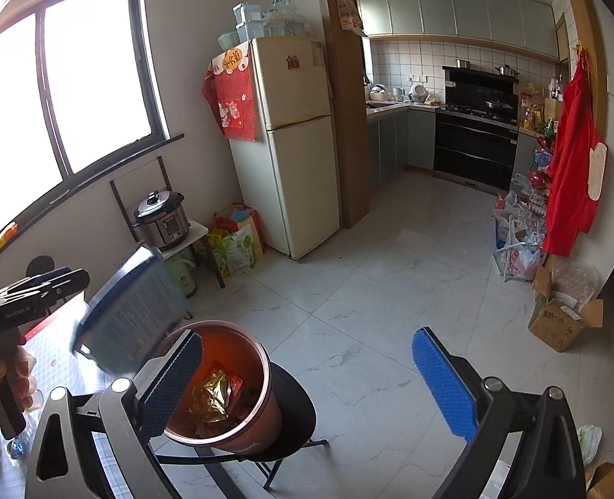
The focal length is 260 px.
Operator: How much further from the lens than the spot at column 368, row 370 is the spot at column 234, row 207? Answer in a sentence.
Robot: Relative to the camera, the spot at column 234, row 207 is deeper than the spot at column 368, row 370 by 769 millimeters.
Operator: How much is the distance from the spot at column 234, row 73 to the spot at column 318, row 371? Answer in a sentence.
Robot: In the real scene, the spot at column 234, row 73 and the spot at column 318, row 371 are separated by 1555 millimeters, point to point.
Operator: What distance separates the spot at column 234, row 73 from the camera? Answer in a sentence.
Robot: The spot at column 234, row 73 appears at a camera distance of 1132 millimeters.
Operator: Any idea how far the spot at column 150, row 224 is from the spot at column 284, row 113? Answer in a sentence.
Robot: The vector from the spot at column 150, row 224 to the spot at column 284, row 113 has a length of 881 millimeters.
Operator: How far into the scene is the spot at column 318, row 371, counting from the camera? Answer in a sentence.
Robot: The distance between the lens and the spot at column 318, row 371 is 1083 millimeters.
